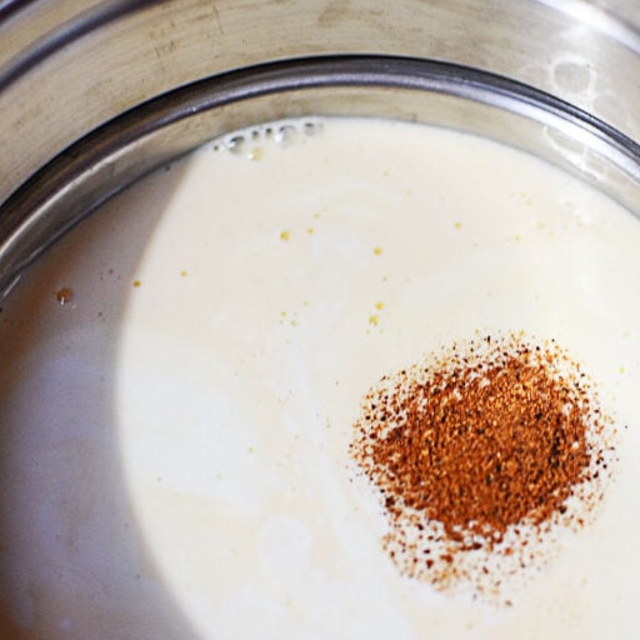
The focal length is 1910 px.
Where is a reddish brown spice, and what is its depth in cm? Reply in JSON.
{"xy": [483, 456], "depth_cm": 34.6}
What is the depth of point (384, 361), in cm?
36.3
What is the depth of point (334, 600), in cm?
34.2
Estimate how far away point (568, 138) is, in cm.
37.8
